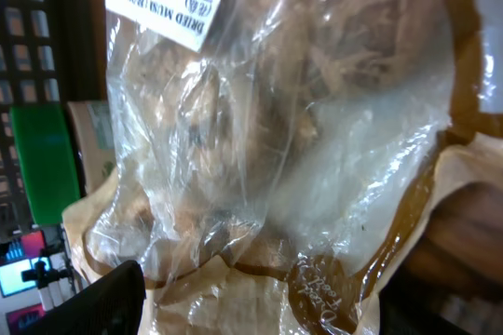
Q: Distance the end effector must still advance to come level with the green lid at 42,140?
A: 0.076 meters.
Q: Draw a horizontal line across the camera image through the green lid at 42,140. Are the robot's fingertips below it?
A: Yes.
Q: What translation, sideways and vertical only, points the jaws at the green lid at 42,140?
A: Left: 0.108 meters, then up: 0.018 meters.
